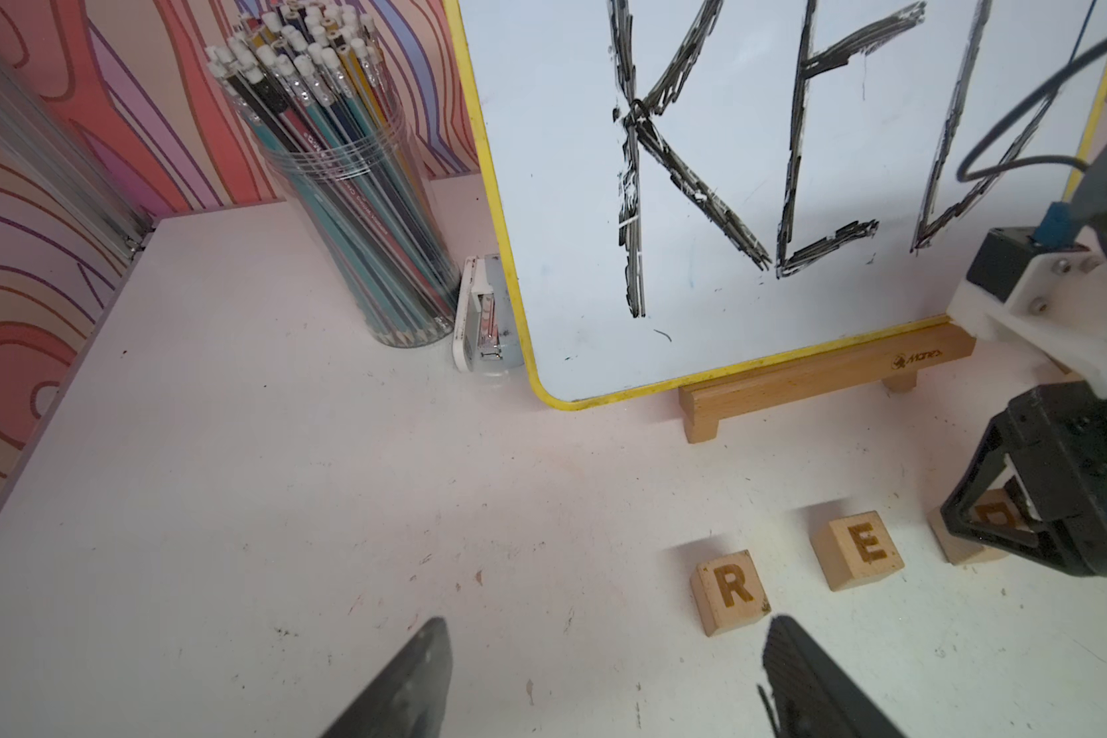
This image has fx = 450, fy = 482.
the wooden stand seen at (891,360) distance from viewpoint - 0.274 metres
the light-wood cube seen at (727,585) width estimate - 0.034 metres
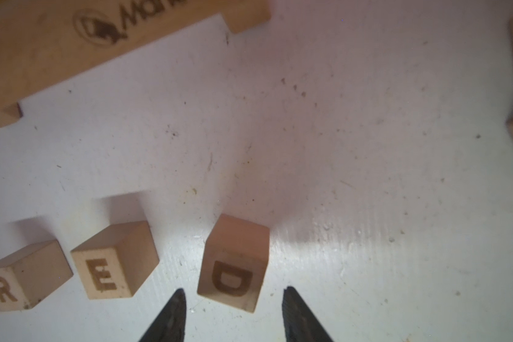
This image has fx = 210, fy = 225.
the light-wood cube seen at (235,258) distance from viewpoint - 0.092 metres
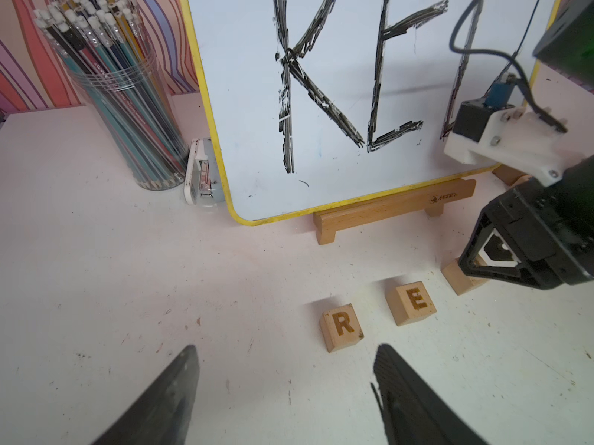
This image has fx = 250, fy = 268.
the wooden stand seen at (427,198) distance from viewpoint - 0.277 metres
